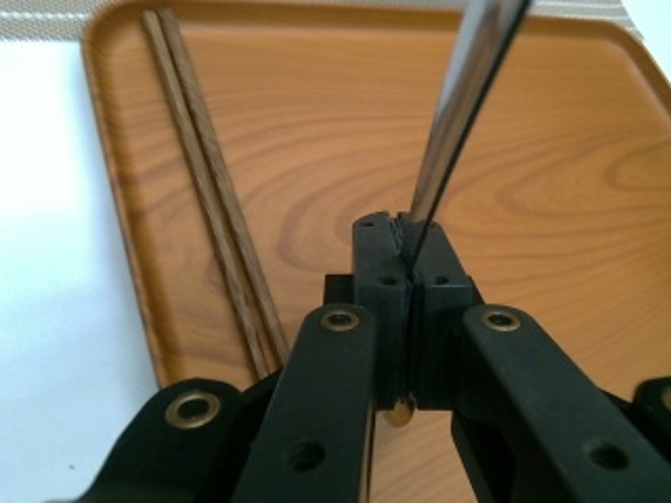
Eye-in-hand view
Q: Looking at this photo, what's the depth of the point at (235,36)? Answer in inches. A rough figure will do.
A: 9 inches
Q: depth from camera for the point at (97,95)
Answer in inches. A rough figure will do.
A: 7 inches
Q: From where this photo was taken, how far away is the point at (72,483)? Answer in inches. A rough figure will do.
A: 5 inches
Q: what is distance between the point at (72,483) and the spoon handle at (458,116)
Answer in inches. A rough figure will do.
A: 6 inches
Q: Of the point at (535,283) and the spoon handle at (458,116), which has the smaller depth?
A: the spoon handle at (458,116)
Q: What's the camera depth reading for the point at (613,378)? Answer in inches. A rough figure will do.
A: 8 inches
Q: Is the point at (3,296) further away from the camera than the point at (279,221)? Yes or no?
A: no
